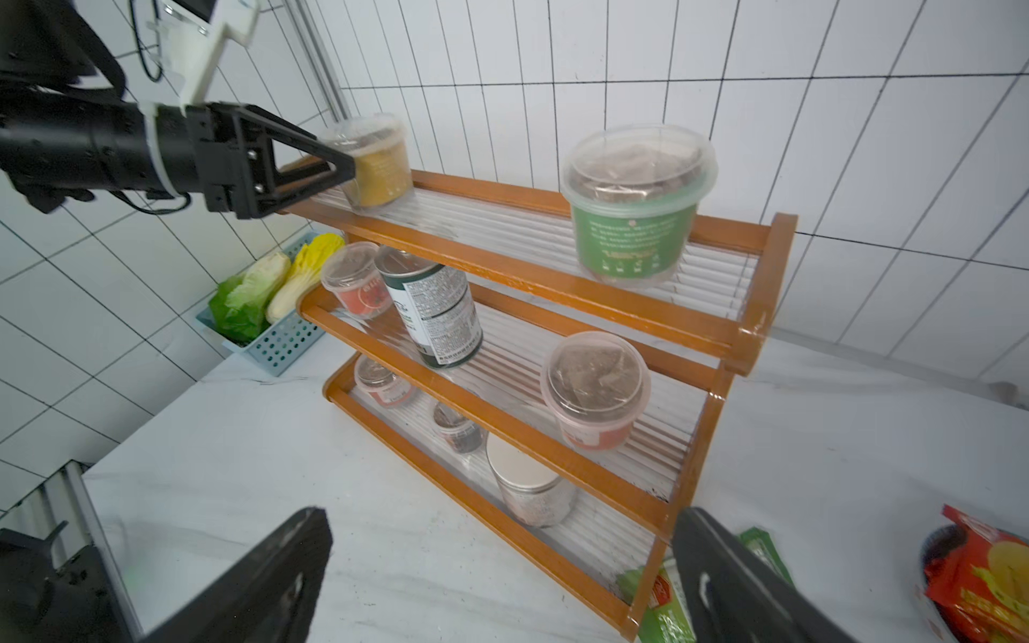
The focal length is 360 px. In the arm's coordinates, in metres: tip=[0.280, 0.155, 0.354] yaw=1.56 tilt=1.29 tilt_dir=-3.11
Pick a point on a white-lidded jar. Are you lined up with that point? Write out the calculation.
White-lidded jar: pixel (537, 494)
Going straight down, the gripper lands: below the image
Offset right in the image ≈ -0.004 m
Offset up in the image ≈ 0.108 m
Image right, in the arm's axes = (cos(yaw), sin(yaw)) = (cos(1.56), sin(1.56)) = (0.011, 1.000)
Image up, in the arm's axes = (-sin(yaw), cos(yaw)) = (-1.000, 0.011)
Move = offset right * image right + offset up * image up = -0.004 * (0.011, 1.000) + 0.108 * (-1.000, 0.011) = (-0.108, -0.003) m
Target = tip + move = (0.280, 0.155) + (-0.108, -0.003) = (0.172, 0.152) m
Distance to move = sqrt((-0.108)^2 + (-0.003)^2) = 0.108 m
Lined up (within 0.02 m)? 0.108 >= 0.02, so no
